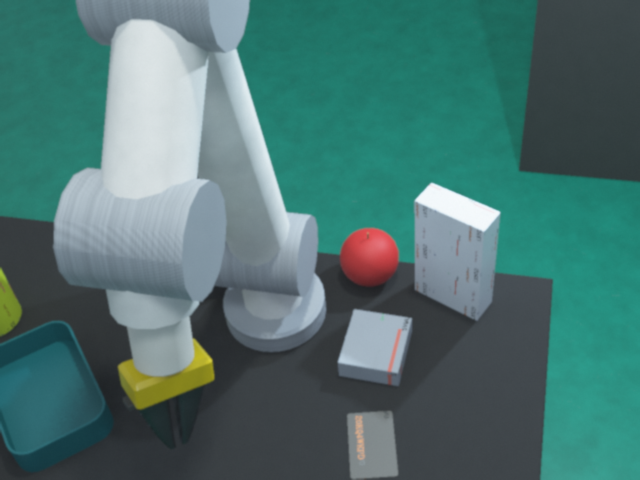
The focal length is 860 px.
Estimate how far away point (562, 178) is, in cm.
223.4
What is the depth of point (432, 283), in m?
1.124
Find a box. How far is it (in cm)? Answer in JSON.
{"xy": [375, 347], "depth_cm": 106.3}
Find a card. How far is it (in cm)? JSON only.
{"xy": [372, 445], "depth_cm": 100.1}
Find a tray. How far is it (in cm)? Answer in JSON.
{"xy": [49, 398], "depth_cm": 108.2}
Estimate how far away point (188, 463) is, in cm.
100.5
